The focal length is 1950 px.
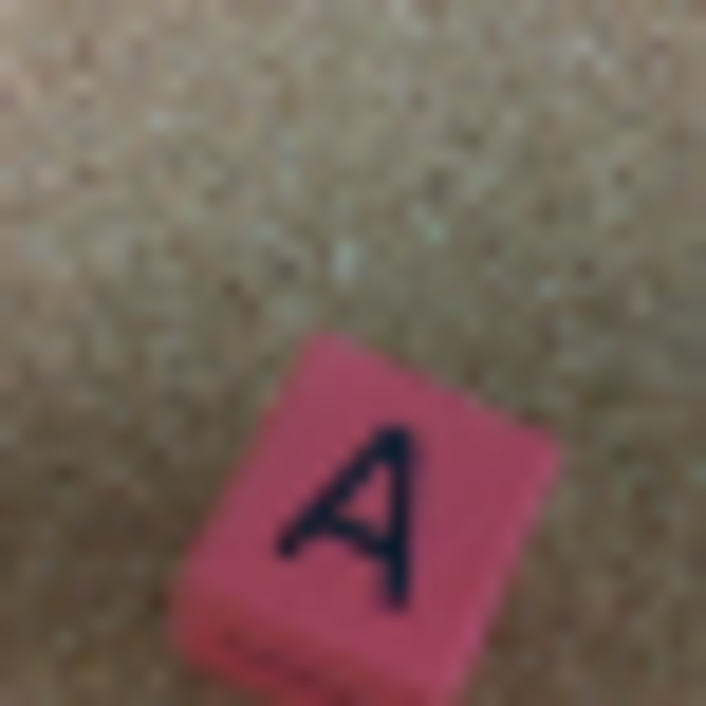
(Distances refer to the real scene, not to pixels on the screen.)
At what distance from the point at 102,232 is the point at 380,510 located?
0.073 meters

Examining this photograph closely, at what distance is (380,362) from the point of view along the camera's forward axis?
0.239m

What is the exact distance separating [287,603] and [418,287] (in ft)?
0.233

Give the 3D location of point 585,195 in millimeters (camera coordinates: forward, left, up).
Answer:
(293, -35, 24)

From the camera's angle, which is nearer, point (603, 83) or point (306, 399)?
point (306, 399)

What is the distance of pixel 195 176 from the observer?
0.287 m

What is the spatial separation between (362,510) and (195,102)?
8.7 cm

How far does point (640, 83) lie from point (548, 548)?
7.8 centimetres

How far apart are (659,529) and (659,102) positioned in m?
0.070

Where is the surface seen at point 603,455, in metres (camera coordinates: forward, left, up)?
(0.276, -0.035, -0.014)

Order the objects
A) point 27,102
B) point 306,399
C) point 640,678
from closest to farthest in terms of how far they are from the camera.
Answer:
point 306,399 < point 640,678 < point 27,102

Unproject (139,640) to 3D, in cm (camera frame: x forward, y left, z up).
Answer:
(25.8, 2.8, -3.8)

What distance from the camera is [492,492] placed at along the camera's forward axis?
0.234 metres

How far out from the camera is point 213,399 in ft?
0.894

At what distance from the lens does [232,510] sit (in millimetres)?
229

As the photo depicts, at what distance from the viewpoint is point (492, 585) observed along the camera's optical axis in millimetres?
230

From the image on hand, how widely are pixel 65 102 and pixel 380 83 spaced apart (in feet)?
0.157

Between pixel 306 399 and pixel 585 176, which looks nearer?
pixel 306 399

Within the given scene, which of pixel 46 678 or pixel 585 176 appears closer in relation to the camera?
pixel 46 678

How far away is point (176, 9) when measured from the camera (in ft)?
0.979

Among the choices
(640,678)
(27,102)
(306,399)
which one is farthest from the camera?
(27,102)

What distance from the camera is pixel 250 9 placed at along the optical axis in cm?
30.0

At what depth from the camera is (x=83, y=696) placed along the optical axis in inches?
10.00
